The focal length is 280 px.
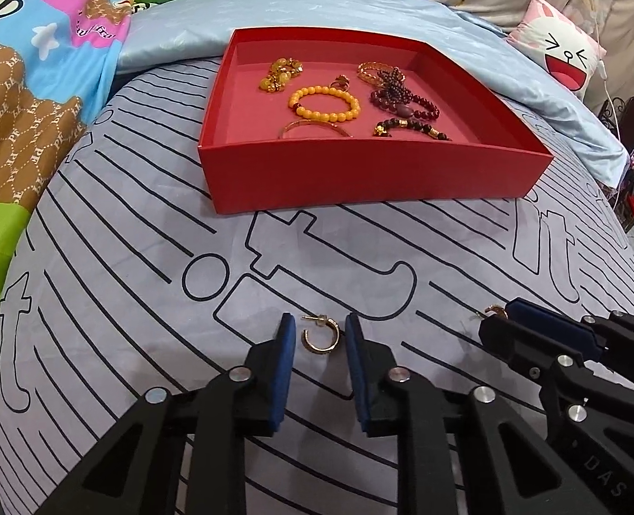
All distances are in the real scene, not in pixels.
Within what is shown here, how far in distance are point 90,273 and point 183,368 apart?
0.086 metres

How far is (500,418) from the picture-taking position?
5.4 centimetres

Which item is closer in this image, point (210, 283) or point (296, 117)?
point (210, 283)

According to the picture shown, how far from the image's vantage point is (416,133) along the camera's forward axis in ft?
0.718

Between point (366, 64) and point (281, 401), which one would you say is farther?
point (366, 64)

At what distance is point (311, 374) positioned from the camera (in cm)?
12.0

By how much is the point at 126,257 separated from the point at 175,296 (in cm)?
4.4

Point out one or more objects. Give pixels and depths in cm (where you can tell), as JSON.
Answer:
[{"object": "yellow bead bracelet", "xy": [324, 103]}, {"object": "red tray", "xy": [365, 179], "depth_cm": 15.0}, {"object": "pale blue sheet", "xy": [319, 5], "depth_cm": 38.2}, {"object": "pink cushion", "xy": [562, 55]}]

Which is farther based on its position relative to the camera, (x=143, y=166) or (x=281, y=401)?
(x=143, y=166)

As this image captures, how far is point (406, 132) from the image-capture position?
0.218m

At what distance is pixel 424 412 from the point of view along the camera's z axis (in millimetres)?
62

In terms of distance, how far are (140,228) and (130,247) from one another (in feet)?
0.046

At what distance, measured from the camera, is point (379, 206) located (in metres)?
0.171

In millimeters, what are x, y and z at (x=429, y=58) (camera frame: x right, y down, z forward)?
(146, -257, 278)

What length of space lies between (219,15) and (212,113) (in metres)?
0.354

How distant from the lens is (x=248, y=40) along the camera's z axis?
245 mm

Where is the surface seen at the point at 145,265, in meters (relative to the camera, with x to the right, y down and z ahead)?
(-0.096, 0.005, 0.136)

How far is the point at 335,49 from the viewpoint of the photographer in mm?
272
